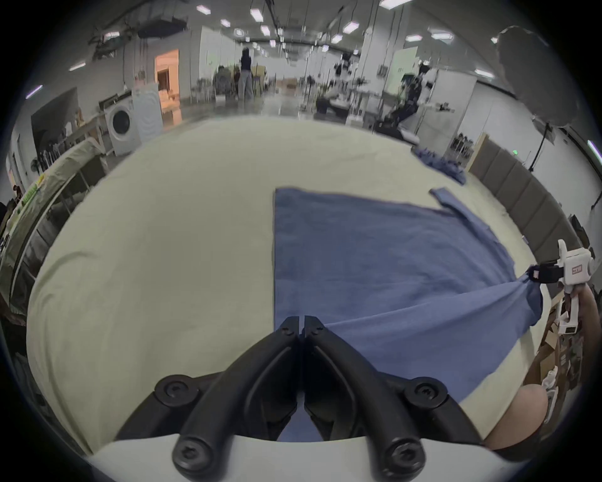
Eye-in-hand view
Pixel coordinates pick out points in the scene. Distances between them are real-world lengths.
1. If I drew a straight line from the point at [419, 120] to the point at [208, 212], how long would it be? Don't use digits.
Four hundred three centimetres
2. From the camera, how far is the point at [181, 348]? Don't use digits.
Twelve centimetres
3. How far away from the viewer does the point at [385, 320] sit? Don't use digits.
Seventeen centimetres
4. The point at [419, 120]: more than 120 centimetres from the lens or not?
Yep
